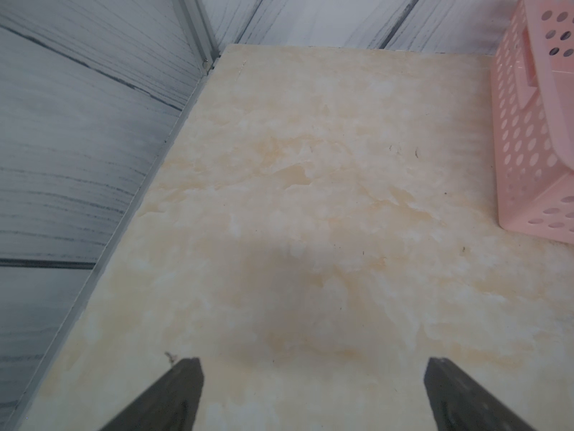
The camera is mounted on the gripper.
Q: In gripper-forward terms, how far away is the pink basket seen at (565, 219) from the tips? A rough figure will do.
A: 4 in.
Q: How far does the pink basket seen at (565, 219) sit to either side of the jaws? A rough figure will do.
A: 8 in to the right.
